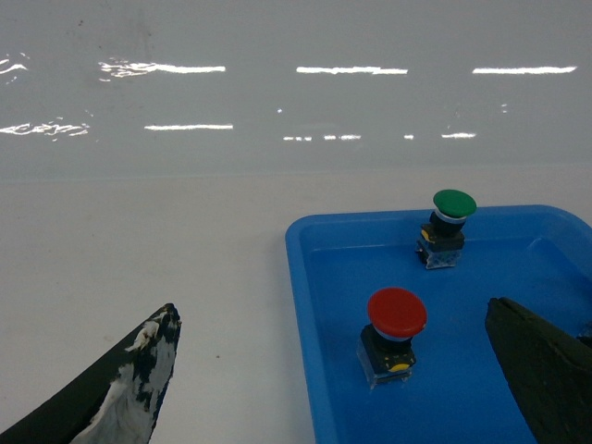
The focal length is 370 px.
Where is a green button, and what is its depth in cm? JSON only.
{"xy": [453, 203], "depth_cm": 33.9}
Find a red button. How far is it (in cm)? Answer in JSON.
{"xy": [398, 314], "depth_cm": 23.8}
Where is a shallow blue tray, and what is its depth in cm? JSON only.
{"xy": [524, 253], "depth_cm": 40.4}
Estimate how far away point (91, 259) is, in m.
0.37
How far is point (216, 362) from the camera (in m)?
0.29
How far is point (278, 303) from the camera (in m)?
0.34
